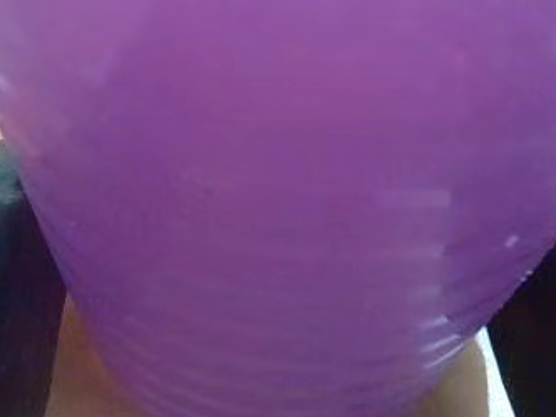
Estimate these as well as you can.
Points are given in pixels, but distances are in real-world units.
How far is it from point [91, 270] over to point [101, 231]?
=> 1.0 centimetres
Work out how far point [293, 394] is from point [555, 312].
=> 2.9 centimetres
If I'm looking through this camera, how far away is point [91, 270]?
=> 7.0 centimetres
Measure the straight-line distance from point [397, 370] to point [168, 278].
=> 3.3 centimetres
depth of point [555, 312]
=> 7.6 centimetres
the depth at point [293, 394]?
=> 8.0 centimetres
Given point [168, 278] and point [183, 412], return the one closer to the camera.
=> point [168, 278]
